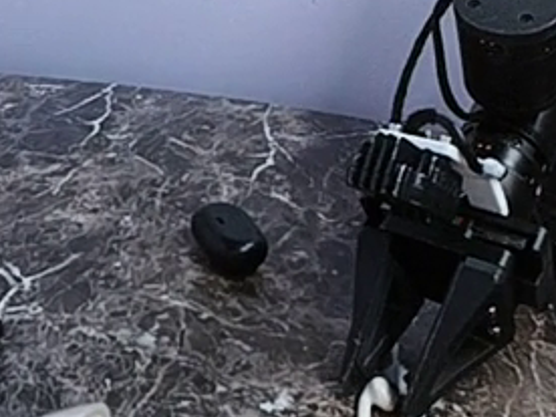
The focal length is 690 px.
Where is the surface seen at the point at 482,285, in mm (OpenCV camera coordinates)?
(95, 34, 309)

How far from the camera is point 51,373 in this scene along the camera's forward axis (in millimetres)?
320

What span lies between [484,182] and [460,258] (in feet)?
0.13

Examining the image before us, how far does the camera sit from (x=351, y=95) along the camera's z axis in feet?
2.61

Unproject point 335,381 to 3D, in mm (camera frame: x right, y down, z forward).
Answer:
(30, 88, 346)

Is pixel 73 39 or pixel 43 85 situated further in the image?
pixel 73 39

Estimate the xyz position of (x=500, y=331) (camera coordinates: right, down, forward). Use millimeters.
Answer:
(114, 60, 336)

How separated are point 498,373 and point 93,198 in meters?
0.30

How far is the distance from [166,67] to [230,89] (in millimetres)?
82

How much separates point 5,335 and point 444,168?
236 mm

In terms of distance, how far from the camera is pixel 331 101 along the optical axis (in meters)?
0.80

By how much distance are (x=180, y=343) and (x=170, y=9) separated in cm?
52.8

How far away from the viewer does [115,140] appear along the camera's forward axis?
0.60 m

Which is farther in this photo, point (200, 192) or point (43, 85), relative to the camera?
point (43, 85)

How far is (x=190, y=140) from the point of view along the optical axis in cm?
61.6

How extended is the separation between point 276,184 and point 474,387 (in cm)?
25.2

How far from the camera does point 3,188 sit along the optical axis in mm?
493

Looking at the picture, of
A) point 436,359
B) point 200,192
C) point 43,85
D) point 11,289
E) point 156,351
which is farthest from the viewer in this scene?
point 43,85

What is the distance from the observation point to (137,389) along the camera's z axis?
32.0cm

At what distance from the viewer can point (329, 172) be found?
58.5cm

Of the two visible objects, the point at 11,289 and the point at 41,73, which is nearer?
the point at 11,289

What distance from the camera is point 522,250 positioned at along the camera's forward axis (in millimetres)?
316

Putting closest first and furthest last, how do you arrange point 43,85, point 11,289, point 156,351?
point 156,351, point 11,289, point 43,85
